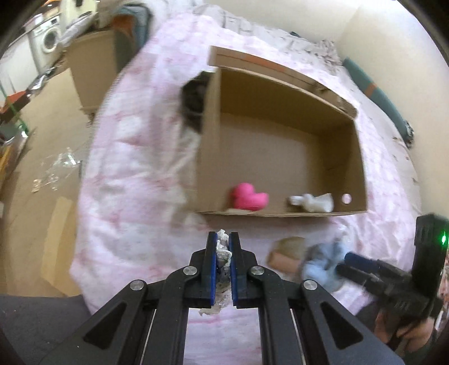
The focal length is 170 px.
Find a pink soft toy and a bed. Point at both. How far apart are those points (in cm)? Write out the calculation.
Pink soft toy: at (248, 196), depth ~ 23.8 cm
Bed: at (132, 168), depth ~ 23.6 cm
Gap in the image plane ~ 17.8 cm
Depth gap = 23.8 - 23.6 = 0.2 cm
Total distance = sqrt(gap in the image plane**2 + depth gap**2) = sqrt(17.8**2 + 0.2**2) = 17.8 cm
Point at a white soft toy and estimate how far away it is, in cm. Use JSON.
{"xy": [313, 202], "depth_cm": 26.5}
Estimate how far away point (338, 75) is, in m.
0.818
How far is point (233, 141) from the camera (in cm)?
28.5
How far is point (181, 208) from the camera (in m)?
0.232
